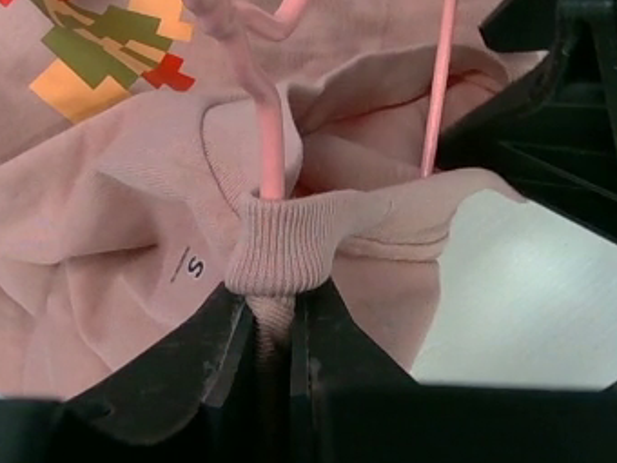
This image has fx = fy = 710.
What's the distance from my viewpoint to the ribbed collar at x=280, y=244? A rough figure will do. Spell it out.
Twelve centimetres
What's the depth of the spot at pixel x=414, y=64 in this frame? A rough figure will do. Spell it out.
Twenty-seven centimetres
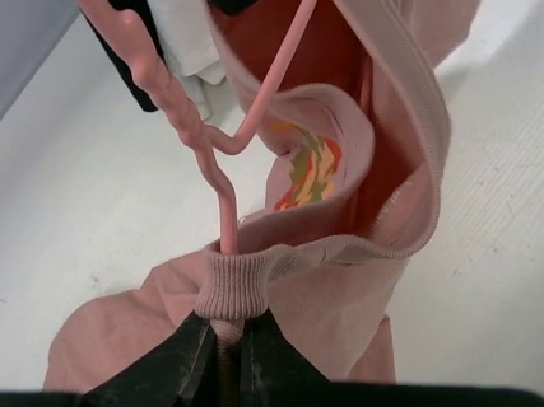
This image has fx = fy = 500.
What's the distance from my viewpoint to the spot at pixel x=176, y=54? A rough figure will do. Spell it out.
Forty-six centimetres
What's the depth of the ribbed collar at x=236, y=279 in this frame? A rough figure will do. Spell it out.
Twelve centimetres
